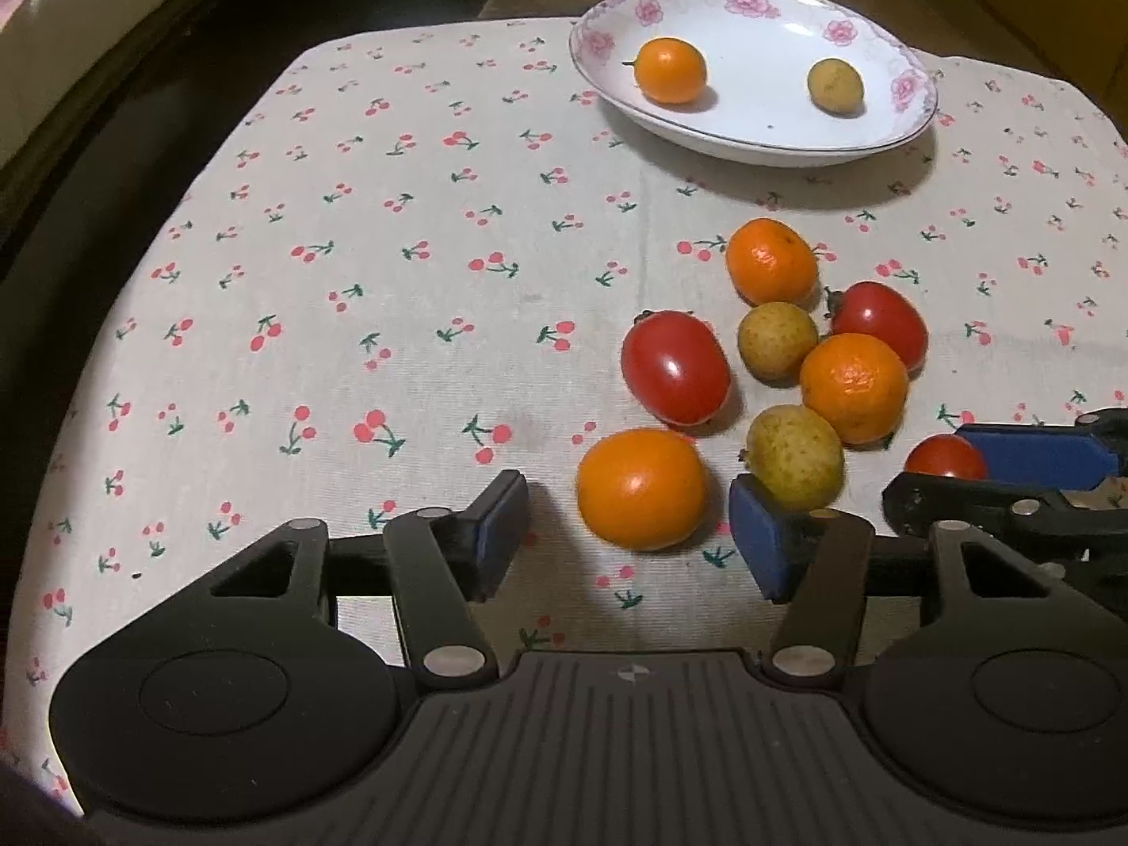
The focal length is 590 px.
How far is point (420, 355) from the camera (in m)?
0.195
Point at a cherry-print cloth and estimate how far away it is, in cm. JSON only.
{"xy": [394, 292], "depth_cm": 20.9}
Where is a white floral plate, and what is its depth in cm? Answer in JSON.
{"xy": [759, 35], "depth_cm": 31.6}
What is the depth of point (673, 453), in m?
0.145
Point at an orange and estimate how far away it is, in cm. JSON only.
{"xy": [640, 482], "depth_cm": 14.0}
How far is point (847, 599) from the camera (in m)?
0.074
